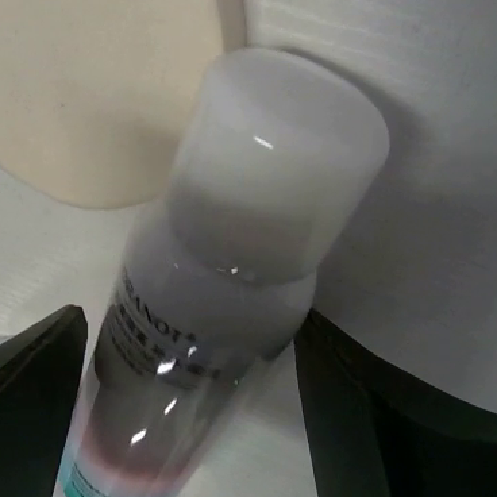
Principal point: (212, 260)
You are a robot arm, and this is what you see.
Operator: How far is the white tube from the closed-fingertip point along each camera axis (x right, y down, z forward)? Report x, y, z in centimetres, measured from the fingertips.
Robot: (1.2, -2.0, -4.8)
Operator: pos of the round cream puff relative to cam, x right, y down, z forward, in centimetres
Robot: (-3.5, -4.8, 12.0)
